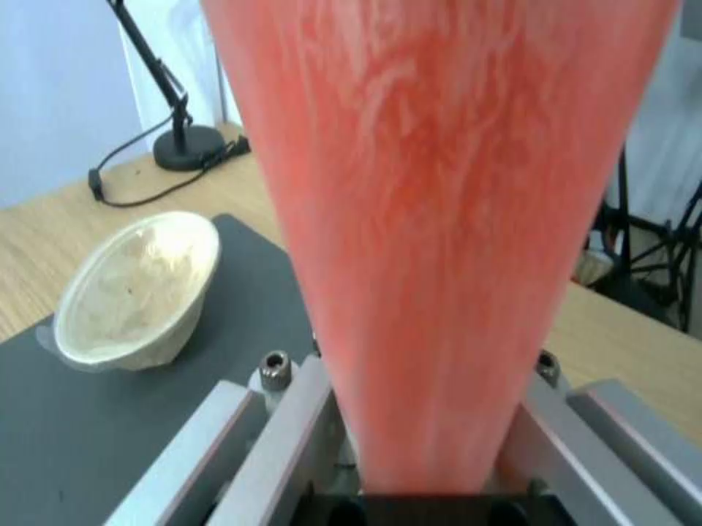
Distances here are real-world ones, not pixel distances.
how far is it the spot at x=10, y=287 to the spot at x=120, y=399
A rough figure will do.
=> 26 centimetres
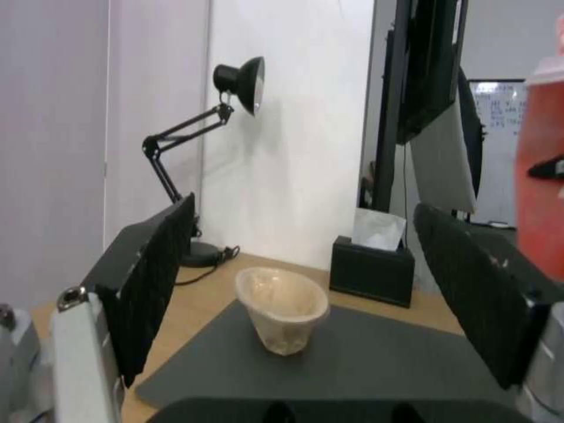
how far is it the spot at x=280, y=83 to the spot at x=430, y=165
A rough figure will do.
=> 137 centimetres
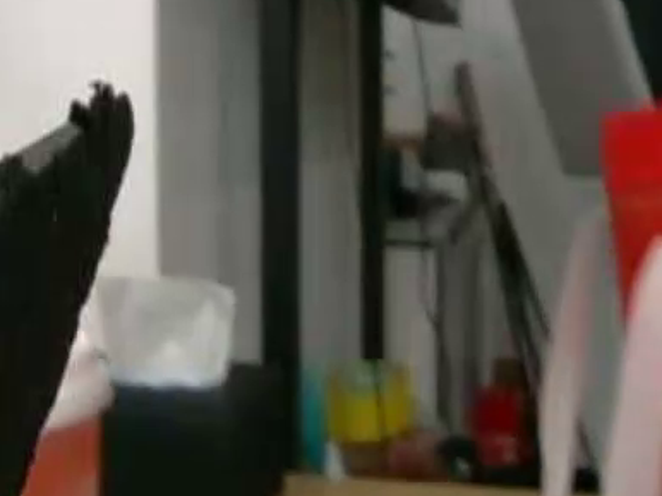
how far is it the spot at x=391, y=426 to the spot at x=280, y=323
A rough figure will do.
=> 19 centimetres
